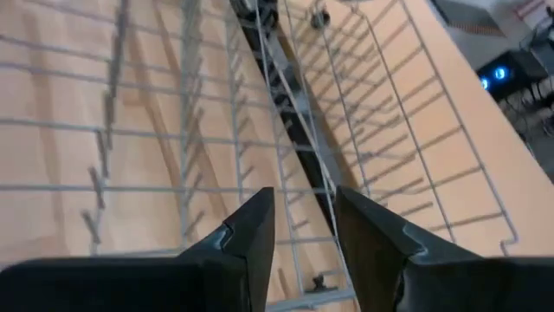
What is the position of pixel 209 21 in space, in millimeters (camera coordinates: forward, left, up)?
(495, 120, 238)

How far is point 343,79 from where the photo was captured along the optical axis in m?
0.576

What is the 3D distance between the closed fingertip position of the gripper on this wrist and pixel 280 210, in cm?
28.8

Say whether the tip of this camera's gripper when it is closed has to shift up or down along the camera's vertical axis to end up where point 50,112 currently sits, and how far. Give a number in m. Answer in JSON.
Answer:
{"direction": "up", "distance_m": 0.068}

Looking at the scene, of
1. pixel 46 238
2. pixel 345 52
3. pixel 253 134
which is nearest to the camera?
pixel 46 238

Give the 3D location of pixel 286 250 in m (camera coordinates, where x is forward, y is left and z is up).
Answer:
(0.371, -0.013, -0.126)

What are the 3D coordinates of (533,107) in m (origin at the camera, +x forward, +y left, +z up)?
(2.625, -2.430, 0.457)

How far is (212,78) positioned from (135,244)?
261mm

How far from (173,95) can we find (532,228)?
2.818ft

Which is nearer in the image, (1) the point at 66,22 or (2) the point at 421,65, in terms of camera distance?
(1) the point at 66,22

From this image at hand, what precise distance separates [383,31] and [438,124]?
283 millimetres

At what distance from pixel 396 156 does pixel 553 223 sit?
1.827 ft

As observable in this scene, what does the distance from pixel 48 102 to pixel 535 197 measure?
106.8cm

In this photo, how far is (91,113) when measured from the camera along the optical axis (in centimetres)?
34.0

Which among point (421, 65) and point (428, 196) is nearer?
point (428, 196)

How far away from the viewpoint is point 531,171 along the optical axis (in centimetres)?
81.3

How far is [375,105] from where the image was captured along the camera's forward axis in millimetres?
587

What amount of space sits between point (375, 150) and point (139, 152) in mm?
397

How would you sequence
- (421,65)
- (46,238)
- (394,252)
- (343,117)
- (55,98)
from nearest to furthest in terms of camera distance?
(394,252) < (46,238) < (55,98) < (343,117) < (421,65)

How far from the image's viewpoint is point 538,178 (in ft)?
2.660

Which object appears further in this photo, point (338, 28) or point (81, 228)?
point (338, 28)

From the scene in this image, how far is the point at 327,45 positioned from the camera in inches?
23.30

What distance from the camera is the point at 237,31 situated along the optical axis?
51.4 centimetres

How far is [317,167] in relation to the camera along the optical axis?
44.0 cm

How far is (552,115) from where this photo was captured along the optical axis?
8.646 feet

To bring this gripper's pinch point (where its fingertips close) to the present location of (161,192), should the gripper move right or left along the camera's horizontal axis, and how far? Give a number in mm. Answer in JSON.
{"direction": "left", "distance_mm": 148}

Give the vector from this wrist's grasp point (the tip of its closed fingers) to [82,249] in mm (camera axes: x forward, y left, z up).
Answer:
(169, 206, -76)
